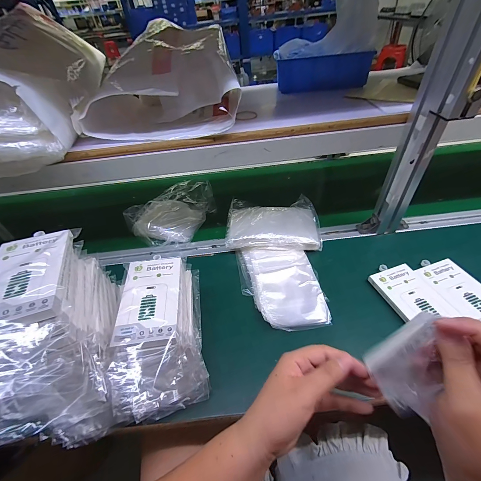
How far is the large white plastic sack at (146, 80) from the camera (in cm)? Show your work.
Opposite edges: (76, 109), (237, 109)
Real size: about 29.3 cm
Size in pixels = 237 - 76 = 161 px
Focal length: about 250 px
Distance from the camera = focal length * real size / size in pixels = 250 * 29.3 / 161 = 45.5 cm
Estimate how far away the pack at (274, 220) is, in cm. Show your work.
Opposite edges: (227, 222), (319, 223)
Real size: about 20.3 cm
Size in pixels = sqrt((319 - 227)^2 + (223 - 222)^2) = 92 px
Distance from the camera = focal length * real size / size in pixels = 250 * 20.3 / 92 = 55.2 cm
